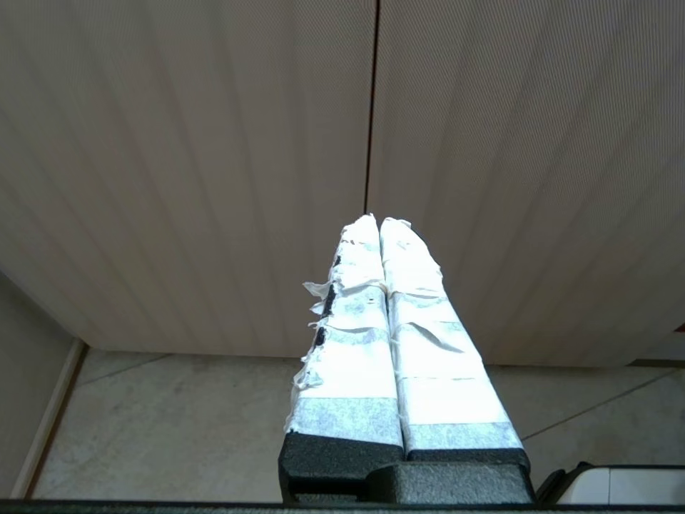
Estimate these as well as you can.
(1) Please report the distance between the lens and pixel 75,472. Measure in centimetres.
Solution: 66
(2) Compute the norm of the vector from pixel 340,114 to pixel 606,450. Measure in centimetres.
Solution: 66
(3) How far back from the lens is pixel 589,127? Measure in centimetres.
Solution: 34
